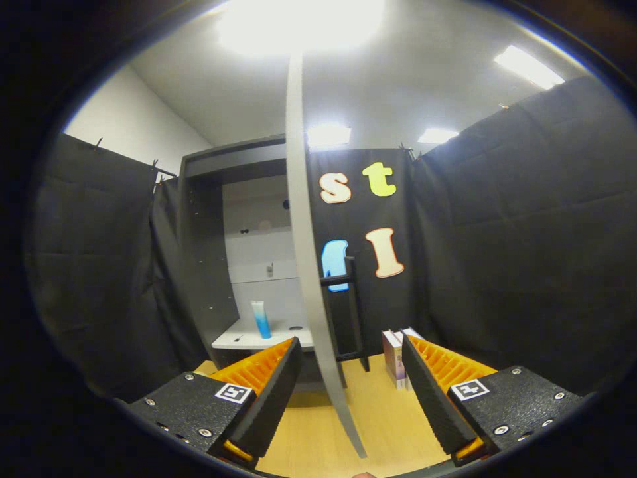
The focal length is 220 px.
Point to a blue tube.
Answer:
(261,319)

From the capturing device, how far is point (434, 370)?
0.08 metres

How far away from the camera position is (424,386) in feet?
0.25

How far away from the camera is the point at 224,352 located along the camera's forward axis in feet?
1.54

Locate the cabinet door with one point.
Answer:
(309, 265)

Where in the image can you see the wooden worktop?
[382,425]

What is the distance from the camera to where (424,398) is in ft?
0.23

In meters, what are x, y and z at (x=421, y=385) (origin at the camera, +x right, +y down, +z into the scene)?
(0.050, 0.089, 0.080)

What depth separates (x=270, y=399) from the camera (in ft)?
0.24

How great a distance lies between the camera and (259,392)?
75 millimetres

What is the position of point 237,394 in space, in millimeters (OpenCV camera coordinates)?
(-38, 72, 63)

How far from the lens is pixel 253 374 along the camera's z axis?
0.09 meters

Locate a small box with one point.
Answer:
(394, 358)

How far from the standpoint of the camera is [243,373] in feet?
0.29
